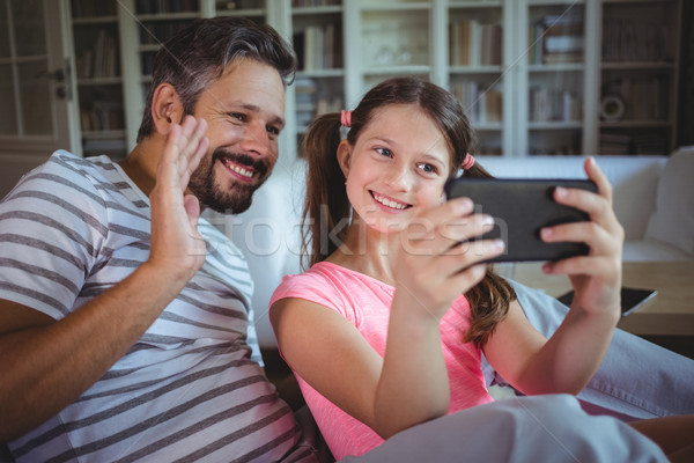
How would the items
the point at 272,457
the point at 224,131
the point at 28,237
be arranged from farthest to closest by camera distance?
the point at 224,131 → the point at 272,457 → the point at 28,237

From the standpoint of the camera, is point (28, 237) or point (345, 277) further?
point (345, 277)

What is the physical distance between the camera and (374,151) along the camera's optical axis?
2.23ft

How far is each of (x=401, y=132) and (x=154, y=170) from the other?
1.24 feet

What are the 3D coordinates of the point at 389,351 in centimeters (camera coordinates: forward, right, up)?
(43, 3, -10)

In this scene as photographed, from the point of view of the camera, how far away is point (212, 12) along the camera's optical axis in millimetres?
2752

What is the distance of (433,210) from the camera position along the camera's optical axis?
15.1 inches

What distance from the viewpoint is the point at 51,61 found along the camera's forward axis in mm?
2127

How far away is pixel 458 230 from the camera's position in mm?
381

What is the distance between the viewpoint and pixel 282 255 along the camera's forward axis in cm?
122

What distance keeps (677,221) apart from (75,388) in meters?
1.62

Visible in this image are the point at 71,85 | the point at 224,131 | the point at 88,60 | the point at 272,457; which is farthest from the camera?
the point at 88,60

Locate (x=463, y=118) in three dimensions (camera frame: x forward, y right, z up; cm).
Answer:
(75, 16, 16)

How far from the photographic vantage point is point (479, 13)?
2.84 metres

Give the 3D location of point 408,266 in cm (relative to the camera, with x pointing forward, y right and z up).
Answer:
(40, 5, -3)

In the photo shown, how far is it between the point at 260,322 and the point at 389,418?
0.73 meters

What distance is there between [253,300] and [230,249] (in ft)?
0.85

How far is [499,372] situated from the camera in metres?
0.70

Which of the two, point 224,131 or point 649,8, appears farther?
point 649,8

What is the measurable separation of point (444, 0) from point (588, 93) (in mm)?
903

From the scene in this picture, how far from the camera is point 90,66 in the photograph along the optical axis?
2.80 m

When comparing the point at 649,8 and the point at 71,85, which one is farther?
the point at 649,8

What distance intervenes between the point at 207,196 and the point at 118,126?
2426mm
